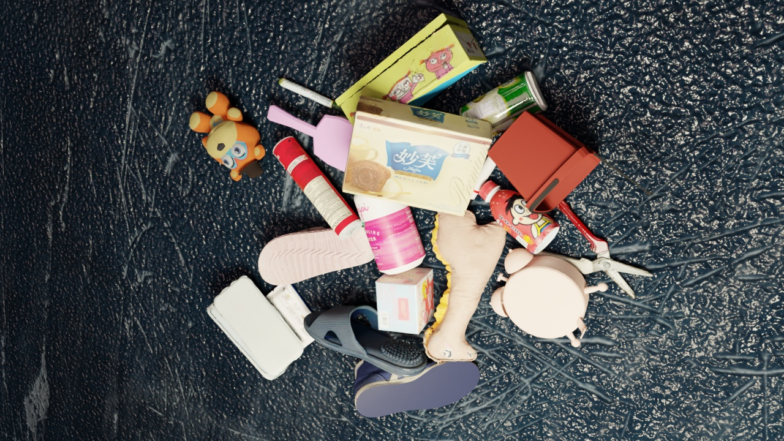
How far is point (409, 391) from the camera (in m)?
1.024
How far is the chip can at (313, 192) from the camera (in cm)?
103.3
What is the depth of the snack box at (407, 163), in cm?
87.8
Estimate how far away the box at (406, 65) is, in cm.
89.6
